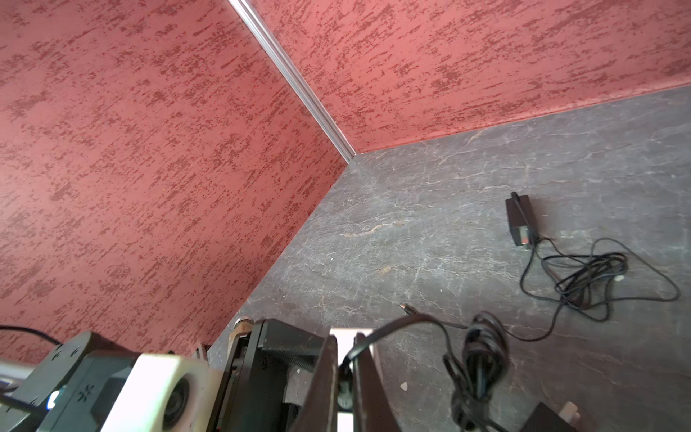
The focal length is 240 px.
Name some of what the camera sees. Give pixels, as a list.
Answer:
- lead (412, 318)

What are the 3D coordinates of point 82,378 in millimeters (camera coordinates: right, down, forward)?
(-107, 65, 100)

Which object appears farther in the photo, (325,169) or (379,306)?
(325,169)

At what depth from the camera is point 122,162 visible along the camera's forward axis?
0.566 m

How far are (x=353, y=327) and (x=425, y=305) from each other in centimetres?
12.3

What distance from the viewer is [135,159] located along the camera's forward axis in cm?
57.8

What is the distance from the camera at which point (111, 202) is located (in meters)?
0.558

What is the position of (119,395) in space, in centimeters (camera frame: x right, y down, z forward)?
(-8.7, 6.8, 9.5)

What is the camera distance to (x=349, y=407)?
91 millimetres

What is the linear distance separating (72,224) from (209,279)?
0.305m

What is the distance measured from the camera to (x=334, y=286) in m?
0.483

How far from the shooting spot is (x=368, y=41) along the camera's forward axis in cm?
55.2

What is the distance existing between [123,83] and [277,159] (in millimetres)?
389

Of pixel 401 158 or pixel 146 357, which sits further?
pixel 401 158

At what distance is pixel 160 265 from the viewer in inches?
24.28

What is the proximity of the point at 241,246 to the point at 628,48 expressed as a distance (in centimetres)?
85.4

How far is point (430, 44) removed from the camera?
0.479 m

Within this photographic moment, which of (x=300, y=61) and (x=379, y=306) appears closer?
(x=379, y=306)
